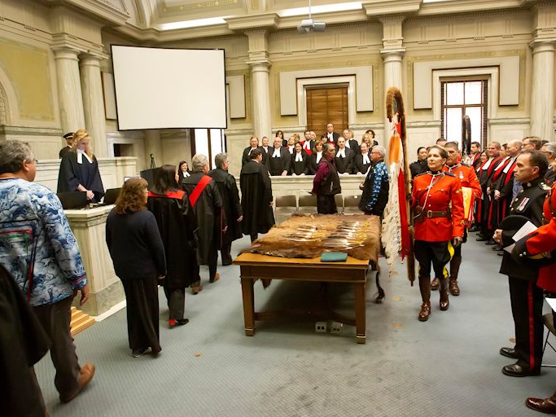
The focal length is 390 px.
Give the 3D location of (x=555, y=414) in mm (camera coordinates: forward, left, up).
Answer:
(2262, -1706, -1262)

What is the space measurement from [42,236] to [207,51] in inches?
399

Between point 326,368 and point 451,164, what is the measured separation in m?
3.17

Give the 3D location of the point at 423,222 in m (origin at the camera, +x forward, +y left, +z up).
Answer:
(3.62, -1.41, -0.14)

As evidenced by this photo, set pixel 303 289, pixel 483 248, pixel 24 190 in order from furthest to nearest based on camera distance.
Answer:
pixel 483 248
pixel 303 289
pixel 24 190

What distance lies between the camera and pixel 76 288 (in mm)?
2578

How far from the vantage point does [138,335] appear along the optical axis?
3298 mm

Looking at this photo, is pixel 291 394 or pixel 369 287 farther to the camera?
pixel 369 287

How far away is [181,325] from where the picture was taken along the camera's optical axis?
3.90 meters

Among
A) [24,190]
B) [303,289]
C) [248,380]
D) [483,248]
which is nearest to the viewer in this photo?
[24,190]

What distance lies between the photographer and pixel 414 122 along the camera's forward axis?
10768 millimetres

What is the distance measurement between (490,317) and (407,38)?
29.7 feet

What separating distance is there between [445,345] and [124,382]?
2.54 meters

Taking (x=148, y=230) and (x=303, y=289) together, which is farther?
(x=303, y=289)

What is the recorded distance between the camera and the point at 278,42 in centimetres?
1146

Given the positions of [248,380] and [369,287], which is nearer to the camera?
[248,380]

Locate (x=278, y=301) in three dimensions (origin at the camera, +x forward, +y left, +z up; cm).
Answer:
(428, -2, -102)

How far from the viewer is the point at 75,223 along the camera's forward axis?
4.04m

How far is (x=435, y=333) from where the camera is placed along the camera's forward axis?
3.39m

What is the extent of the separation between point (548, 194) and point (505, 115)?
908 cm

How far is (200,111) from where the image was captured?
11.5m

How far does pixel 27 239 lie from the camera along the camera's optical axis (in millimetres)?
2368

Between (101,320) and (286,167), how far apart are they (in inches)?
239
